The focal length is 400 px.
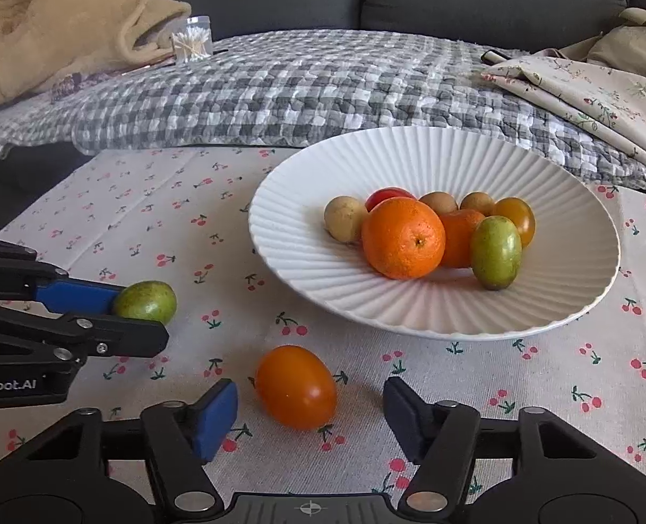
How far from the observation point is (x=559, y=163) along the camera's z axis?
28.3 cm

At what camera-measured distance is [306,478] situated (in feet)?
0.458

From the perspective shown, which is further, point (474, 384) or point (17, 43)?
point (17, 43)

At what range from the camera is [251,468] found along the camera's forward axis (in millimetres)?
144

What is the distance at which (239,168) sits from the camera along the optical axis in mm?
359

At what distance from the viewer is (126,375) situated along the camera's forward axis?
0.185 meters

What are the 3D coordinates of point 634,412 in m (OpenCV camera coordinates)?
(0.151, 0.069, 0.136)

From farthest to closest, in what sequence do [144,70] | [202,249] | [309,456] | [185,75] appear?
[144,70]
[185,75]
[202,249]
[309,456]

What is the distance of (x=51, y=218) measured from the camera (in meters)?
0.343

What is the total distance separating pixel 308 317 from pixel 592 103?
32.4 cm

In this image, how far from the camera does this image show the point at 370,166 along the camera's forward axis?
281mm

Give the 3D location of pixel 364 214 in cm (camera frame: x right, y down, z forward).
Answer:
(2.3, -2.6, 21.5)

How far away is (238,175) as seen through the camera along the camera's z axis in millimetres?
350

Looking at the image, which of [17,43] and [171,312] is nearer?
[171,312]

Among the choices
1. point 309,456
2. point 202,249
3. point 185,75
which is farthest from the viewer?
point 185,75

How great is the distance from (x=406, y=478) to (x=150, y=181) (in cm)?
35.3

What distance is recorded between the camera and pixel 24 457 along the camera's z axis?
5.6 centimetres

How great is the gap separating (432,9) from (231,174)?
0.605 meters

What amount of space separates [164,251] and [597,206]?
0.294 meters

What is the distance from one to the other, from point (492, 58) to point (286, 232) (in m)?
0.463

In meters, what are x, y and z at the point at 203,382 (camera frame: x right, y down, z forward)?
(-0.058, 0.058, 0.179)

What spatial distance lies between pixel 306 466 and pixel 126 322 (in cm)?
10.0
